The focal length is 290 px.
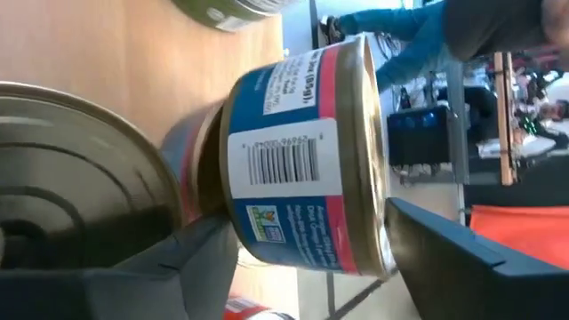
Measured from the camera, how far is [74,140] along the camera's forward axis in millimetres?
79

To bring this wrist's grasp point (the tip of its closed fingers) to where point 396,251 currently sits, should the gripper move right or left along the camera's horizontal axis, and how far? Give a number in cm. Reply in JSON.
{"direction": "right", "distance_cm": 2.5}

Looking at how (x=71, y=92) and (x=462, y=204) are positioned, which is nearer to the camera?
(x=71, y=92)

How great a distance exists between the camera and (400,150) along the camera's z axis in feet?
8.21

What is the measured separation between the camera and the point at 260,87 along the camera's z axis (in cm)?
9.3

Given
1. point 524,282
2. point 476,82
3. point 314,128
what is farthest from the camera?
point 476,82

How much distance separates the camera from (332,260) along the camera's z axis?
8.8 cm

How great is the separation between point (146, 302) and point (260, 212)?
4.4 cm

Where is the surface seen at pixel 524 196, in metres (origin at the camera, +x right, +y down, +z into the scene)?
(2.936, 0.455, 3.586)

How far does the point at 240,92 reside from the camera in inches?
3.76

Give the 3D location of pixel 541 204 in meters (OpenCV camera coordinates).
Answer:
(3.086, 0.532, 3.503)

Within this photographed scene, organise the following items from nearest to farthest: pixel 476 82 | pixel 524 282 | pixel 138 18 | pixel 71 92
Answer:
pixel 524 282 → pixel 71 92 → pixel 138 18 → pixel 476 82

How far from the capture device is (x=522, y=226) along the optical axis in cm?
355.1

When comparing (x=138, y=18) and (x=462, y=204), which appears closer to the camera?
(x=138, y=18)

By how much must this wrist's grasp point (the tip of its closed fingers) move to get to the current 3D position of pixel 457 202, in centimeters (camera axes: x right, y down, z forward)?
(238.0, 57.5, 399.1)

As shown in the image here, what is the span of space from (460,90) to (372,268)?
274.6 centimetres

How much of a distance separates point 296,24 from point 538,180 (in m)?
3.58

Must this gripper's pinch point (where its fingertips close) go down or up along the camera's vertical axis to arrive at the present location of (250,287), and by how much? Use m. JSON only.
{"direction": "down", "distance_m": 0.059}

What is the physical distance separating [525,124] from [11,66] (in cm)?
351.7

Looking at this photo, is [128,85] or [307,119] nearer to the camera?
[307,119]

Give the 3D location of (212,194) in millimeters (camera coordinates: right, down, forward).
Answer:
(-29, 13, 108)

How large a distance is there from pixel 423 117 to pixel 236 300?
2532mm

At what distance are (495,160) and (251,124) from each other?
9.626 feet

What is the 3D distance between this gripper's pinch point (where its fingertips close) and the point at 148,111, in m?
0.09

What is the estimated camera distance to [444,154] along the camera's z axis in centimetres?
236.2

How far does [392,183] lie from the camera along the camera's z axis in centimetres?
248.1

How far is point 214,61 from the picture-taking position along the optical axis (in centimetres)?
16.9
